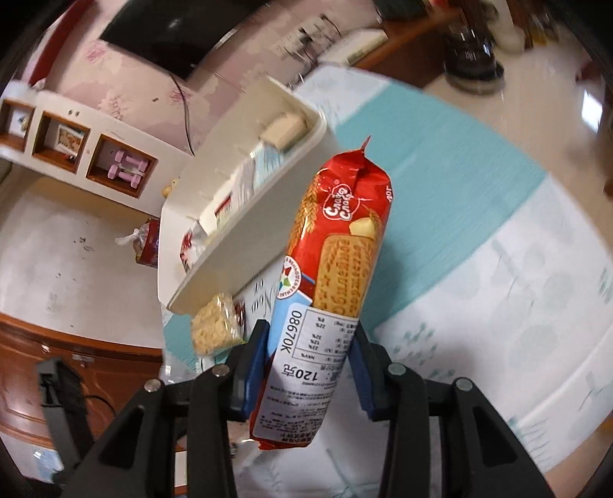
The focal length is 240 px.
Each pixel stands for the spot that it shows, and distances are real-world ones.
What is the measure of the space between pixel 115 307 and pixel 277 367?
7.445ft

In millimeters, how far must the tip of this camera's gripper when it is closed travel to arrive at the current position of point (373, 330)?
81

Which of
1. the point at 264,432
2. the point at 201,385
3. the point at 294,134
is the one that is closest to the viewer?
the point at 201,385

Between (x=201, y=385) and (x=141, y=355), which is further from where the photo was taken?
(x=141, y=355)

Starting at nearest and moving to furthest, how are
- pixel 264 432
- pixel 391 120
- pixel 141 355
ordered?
pixel 264 432
pixel 391 120
pixel 141 355

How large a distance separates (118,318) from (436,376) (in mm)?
2267

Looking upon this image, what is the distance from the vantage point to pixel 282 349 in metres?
0.09

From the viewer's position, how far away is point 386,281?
0.623 feet

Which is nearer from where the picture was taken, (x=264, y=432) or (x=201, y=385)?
(x=201, y=385)

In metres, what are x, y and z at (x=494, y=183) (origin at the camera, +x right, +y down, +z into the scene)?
(0.157, -0.067, 0.141)

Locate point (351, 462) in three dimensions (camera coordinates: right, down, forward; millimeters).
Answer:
(41, 186, 157)

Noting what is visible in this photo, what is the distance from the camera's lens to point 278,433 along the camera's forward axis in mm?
89

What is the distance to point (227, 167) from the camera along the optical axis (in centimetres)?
38.5

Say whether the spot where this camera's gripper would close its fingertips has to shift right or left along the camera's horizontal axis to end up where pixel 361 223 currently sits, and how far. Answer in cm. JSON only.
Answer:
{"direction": "right", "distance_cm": 2.1}

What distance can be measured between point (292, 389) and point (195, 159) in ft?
1.31

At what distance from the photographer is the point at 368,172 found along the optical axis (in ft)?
0.32

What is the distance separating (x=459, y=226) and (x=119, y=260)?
262.6cm

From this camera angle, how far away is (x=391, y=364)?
78mm

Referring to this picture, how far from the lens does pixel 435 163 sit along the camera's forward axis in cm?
18.0

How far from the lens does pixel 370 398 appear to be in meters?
0.07

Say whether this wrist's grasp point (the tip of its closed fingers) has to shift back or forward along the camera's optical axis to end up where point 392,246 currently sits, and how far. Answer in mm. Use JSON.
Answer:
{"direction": "forward", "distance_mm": 64}

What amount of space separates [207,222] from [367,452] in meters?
0.44

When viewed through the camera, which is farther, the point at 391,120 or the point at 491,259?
the point at 391,120

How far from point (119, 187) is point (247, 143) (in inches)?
46.07

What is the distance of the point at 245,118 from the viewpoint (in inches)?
12.72

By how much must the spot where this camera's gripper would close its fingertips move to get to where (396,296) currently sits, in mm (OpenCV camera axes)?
(72, -10, 52)

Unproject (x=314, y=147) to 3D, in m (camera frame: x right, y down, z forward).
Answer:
(0.006, -0.088, 0.163)
